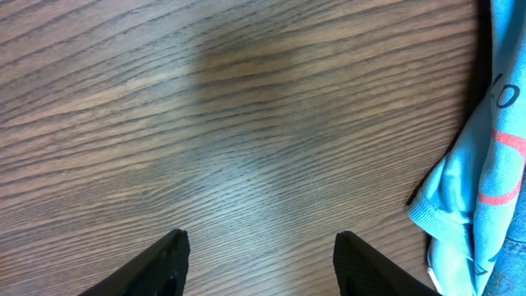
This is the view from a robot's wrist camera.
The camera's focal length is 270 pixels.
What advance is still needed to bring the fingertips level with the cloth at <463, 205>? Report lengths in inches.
Roughly 3.6 inches ahead of the tips.
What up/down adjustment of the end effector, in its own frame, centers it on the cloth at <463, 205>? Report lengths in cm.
It's 5.2 centimetres down.
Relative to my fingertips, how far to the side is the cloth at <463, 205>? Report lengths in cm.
Approximately 15.2 centimetres to the right.
